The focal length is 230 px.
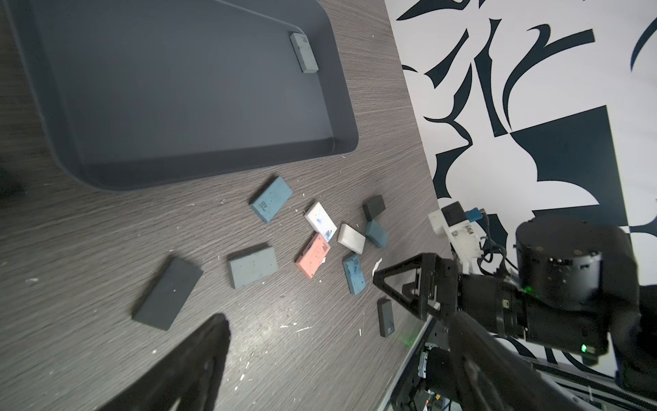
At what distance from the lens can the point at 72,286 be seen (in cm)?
14.9

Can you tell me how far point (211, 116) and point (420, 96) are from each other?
52.9 cm

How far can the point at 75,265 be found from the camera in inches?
5.94

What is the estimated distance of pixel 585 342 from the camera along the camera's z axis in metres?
0.186

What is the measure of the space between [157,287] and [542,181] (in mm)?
664

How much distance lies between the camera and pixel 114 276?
162 mm

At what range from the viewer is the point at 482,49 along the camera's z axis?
0.486 metres

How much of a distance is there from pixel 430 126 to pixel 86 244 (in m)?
0.640

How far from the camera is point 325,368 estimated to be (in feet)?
0.903

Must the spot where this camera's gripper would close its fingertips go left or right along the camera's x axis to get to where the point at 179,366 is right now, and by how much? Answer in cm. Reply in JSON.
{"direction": "left", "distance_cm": 4.6}

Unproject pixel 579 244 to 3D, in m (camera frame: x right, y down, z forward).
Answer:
(0.180, 0.032, 0.169)

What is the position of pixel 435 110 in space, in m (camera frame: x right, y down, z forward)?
(0.253, -0.207, 0.578)

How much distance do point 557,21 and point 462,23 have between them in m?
0.162

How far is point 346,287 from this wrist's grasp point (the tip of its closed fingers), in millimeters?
232

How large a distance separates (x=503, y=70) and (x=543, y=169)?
0.212 m

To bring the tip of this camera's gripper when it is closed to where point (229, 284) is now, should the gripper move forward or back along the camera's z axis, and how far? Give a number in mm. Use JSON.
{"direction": "forward", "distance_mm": 119}

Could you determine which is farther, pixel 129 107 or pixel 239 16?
pixel 239 16

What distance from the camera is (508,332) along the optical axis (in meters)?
0.221

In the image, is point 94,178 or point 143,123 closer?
point 94,178

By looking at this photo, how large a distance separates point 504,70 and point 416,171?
0.846 feet

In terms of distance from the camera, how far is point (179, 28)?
0.212 meters

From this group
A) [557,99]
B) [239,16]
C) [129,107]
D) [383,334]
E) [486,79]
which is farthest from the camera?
[486,79]

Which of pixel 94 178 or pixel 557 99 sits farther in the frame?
pixel 557 99

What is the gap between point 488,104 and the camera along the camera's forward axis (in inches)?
19.92

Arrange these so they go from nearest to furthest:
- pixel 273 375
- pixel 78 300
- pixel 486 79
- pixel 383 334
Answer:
1. pixel 78 300
2. pixel 273 375
3. pixel 383 334
4. pixel 486 79

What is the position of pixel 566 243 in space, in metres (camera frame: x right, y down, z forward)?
(0.176, 0.033, 0.174)

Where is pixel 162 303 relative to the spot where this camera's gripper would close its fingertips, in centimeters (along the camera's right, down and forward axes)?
(-12.9, 2.4, 7.6)
